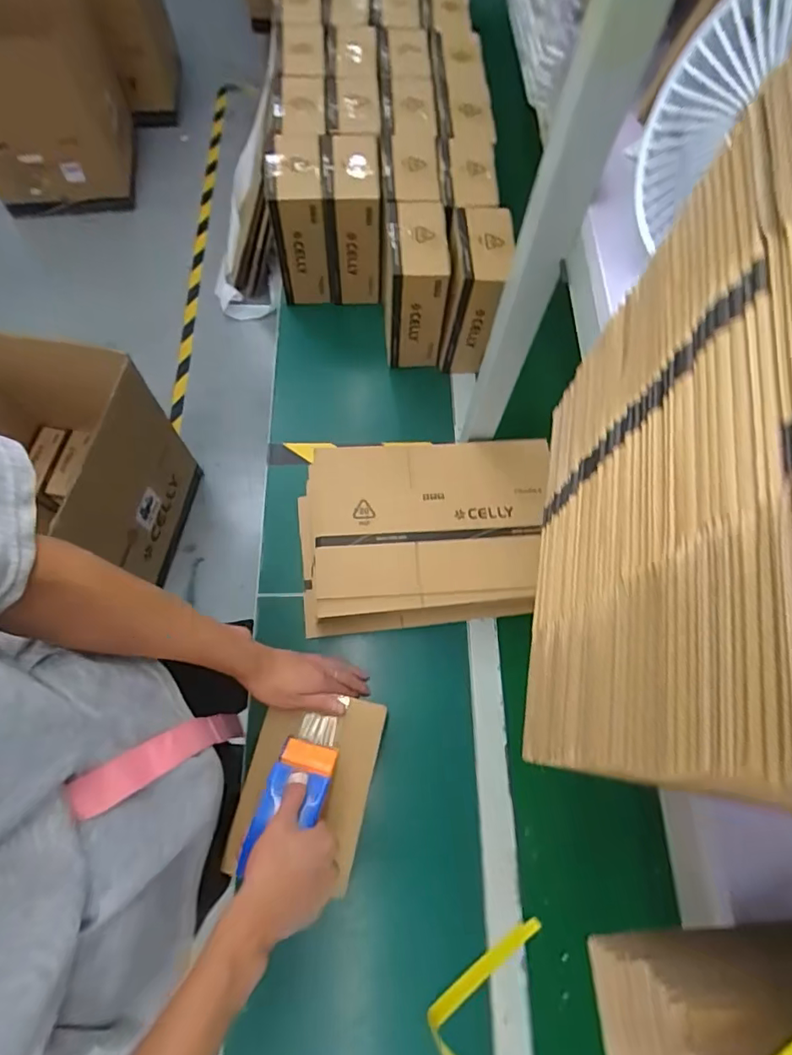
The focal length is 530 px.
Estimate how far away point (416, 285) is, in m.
0.797
